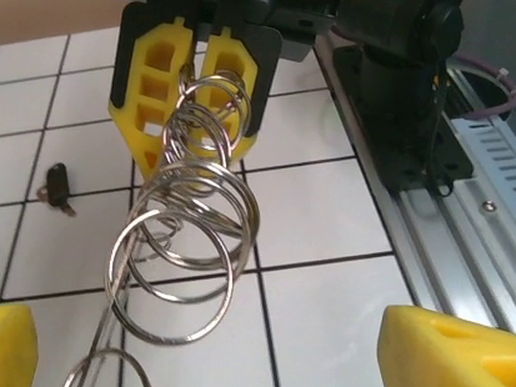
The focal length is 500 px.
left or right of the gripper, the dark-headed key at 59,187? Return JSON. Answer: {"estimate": "left"}
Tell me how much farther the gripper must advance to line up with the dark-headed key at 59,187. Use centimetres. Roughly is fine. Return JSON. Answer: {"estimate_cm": 31}
